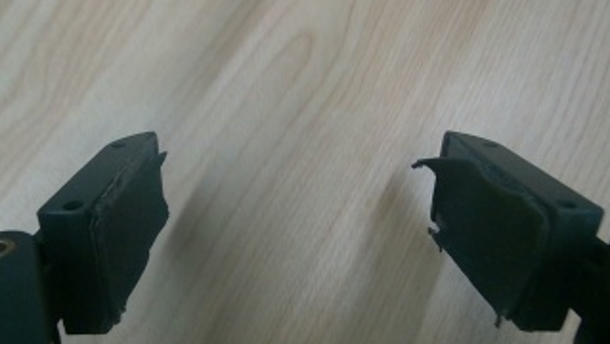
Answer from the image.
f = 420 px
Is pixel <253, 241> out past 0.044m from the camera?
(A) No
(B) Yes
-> B
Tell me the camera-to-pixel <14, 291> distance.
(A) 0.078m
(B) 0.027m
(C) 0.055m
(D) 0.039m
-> C
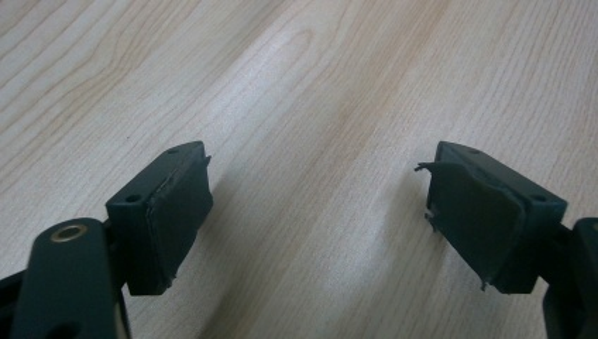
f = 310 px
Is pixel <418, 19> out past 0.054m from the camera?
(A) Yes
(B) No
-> A
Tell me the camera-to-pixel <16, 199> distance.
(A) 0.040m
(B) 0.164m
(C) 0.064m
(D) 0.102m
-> D
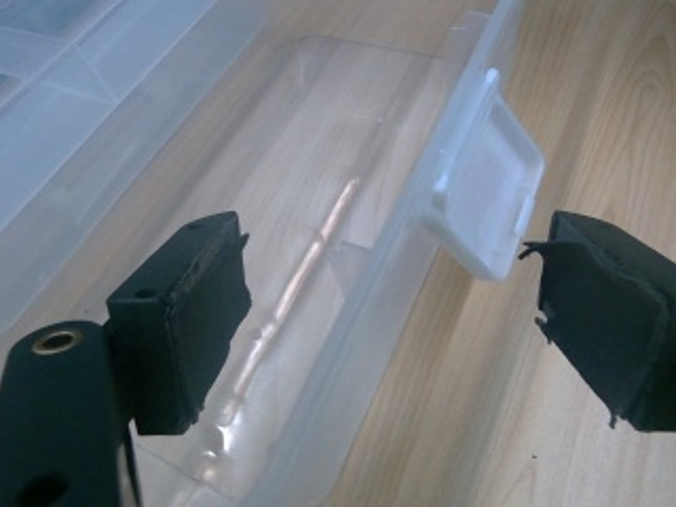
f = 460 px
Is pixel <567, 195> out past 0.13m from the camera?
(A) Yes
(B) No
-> A
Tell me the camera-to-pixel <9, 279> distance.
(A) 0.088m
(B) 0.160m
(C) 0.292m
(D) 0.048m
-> C
